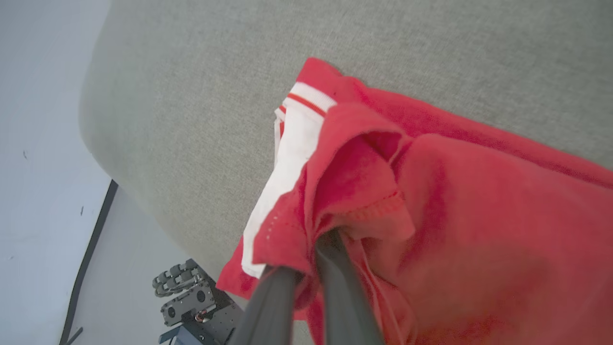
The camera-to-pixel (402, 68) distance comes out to 16.0 cm.
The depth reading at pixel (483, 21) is 14.3 cm.
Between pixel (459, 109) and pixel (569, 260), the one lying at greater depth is pixel (459, 109).
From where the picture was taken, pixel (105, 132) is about 32.8 cm away.
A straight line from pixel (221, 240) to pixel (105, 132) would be 26.0 cm long.
